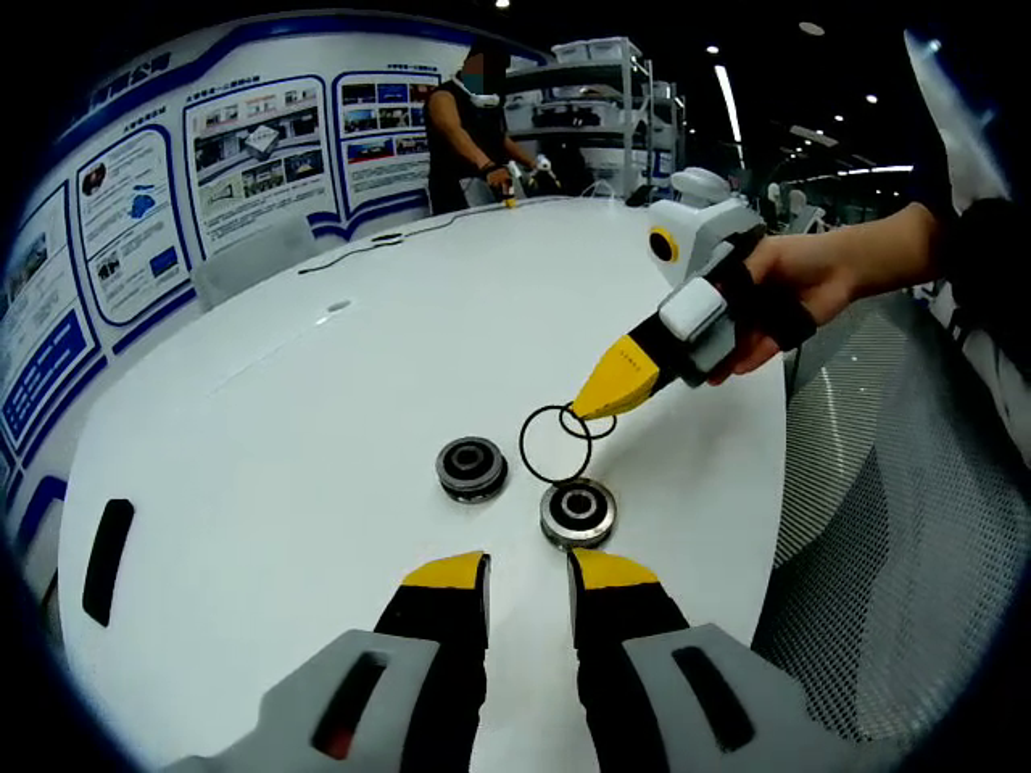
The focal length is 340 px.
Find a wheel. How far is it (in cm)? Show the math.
Position in the image: (474, 466)
Opposite edges: (437, 469), (506, 469)
Apparent size = 506 - 437 = 69 px
True size ≈ 4.3 cm
Distance from the camera = focal length * true size / apparent size = 340 * 4.3 / 69 = 21.2 cm
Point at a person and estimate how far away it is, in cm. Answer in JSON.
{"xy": [477, 121], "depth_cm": 112.6}
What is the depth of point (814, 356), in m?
0.28
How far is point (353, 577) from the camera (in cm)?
16.0
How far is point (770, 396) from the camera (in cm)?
26.5
